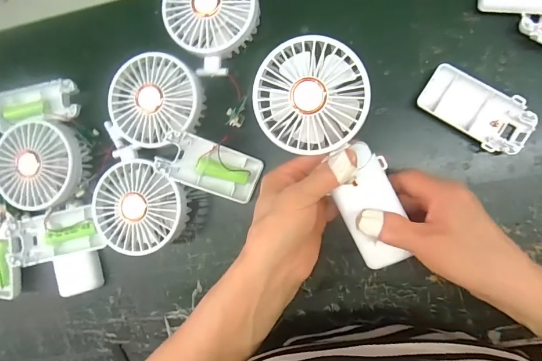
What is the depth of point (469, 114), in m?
0.310
